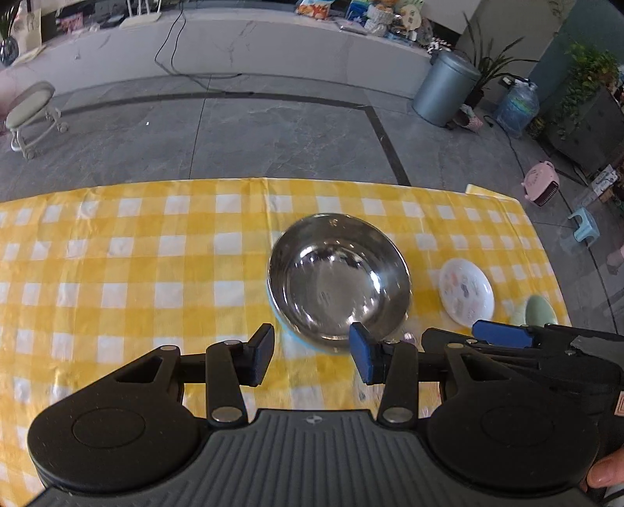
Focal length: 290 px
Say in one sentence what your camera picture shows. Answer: It shows black grippers in front of a table with a yellow checked cloth, a shiny metal bowl and smaller dishes, in a room with a grey tiled floor.
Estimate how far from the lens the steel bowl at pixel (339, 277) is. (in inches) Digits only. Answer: 10.4
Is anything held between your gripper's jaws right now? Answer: No, nothing is held
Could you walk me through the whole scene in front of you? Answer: A table with a yellow and white checked cloth holds a shiny metal bowl and some smaller dishes, with black gripper parts in the foreground. Beyond it is a grey tiled floor with stools, a bin, a large water bottle and some plants. A pale counter with assorted items on it runs along the back.
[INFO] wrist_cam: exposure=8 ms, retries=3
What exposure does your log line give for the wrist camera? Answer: The log gives an exposure of 8 ms.
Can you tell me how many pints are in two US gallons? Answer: 16 US pints
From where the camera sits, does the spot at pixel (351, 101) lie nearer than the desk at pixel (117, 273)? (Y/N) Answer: N.
